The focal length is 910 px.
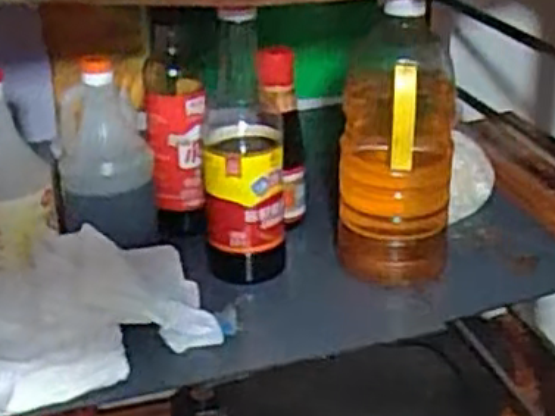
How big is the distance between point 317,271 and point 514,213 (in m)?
0.227

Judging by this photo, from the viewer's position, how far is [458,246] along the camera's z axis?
3.139 feet

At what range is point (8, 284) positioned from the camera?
82.3 centimetres

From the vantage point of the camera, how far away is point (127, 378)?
0.782m

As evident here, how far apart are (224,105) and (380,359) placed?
43.6 cm

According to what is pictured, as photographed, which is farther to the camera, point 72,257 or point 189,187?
point 189,187

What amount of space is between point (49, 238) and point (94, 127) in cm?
12.0

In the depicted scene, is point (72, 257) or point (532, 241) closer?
point (72, 257)

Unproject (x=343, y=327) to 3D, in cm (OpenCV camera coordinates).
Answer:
(6.2, 10.9, 84.6)

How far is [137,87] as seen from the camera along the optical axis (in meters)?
0.958

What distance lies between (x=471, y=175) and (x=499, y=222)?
75mm

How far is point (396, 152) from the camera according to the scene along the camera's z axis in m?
0.829

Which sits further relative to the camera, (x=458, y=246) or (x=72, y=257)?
(x=458, y=246)

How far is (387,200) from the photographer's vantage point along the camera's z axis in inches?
33.51

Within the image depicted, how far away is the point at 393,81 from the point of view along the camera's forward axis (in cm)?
79.9

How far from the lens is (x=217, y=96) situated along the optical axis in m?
0.961

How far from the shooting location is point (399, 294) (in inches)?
34.66

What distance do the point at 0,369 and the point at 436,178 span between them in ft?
1.304

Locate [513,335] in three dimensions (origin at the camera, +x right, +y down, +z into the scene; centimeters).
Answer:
(32.4, 17.6, 123.7)

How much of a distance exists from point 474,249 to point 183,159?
1.040 ft

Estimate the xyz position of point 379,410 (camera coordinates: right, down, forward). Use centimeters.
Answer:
(13.8, 27.0, 123.0)
